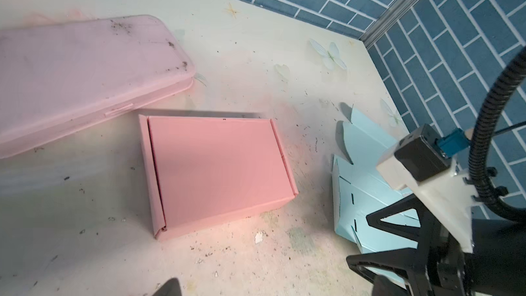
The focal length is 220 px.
**Question:** left/right + up/down from the tool axis to the pink case at <72, 81>
**Answer:** 180 mm to the left, then 58 mm up

**Question:** Ignoring left-right and up-down, how far ahead of the fingers along the approach axis is the pink case at <72, 81>?
**Answer:** roughly 148 mm

**Question:** In which lateral direction, left or right, does the pink box at <214, 166> sit relative to the gripper?
**Answer:** left

**Question:** What's the depth of the pink box at <214, 166> in this frame?
**Answer:** roughly 225 mm

